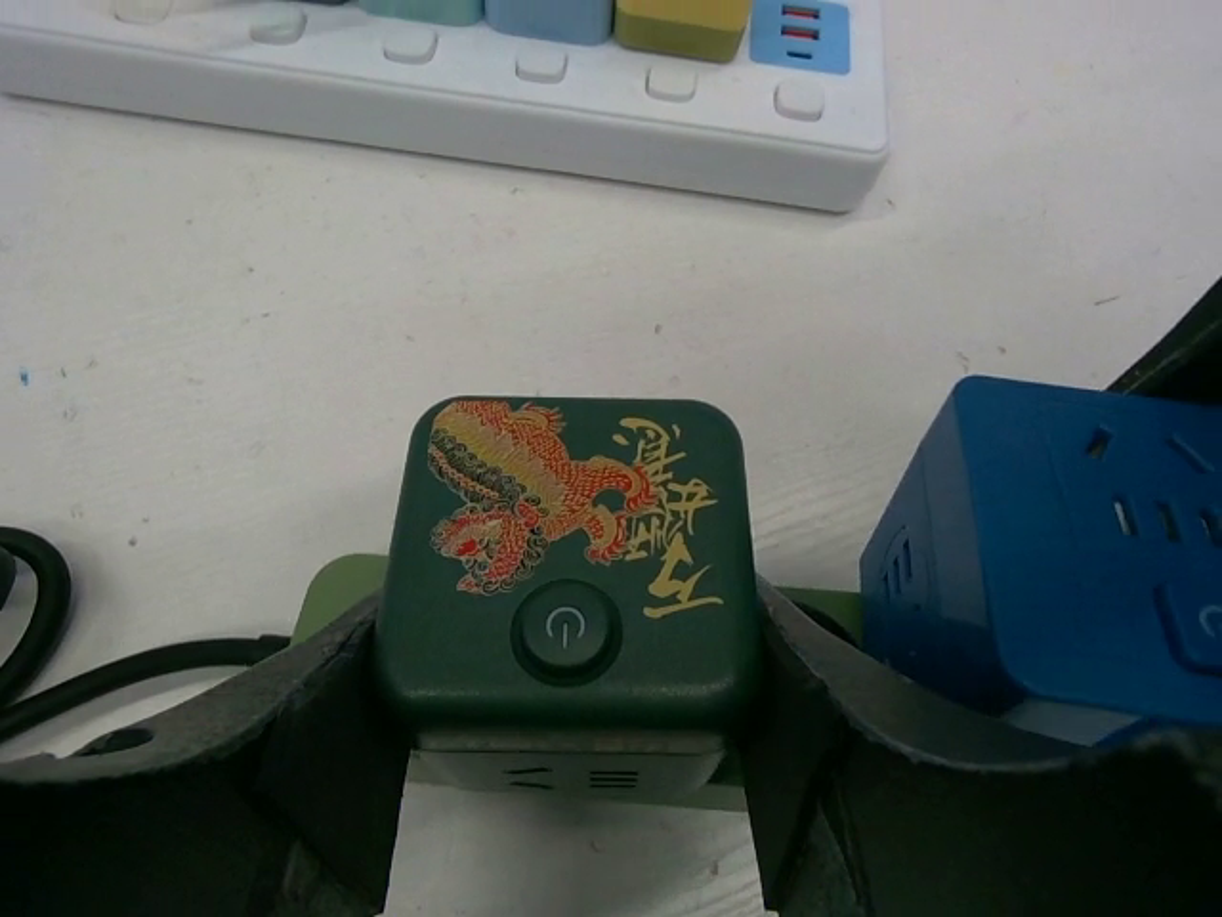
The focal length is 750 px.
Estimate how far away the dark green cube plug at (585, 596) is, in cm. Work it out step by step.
True size ≈ 5.4 cm
Endpoints: (385, 593), (755, 599)
Size in the image = sqrt((755 - 385)^2 + (599 - 593)^2) = 370 px
Distance = focal length * true size / size in the image = 750 * 5.4 / 370 = 10.9 cm
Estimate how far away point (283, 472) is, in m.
0.210
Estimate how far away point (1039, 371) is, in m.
0.244
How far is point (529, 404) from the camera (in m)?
0.124
